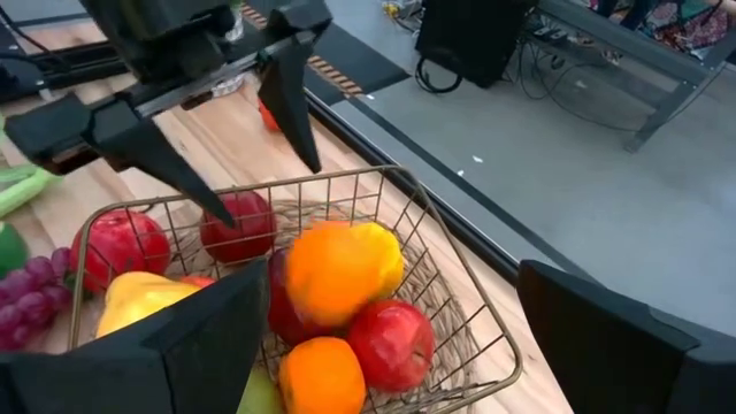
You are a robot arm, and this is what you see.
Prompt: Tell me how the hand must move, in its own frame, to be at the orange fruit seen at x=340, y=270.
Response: 3.2 centimeters left, 11.1 centimeters down, 19.3 centimeters forward

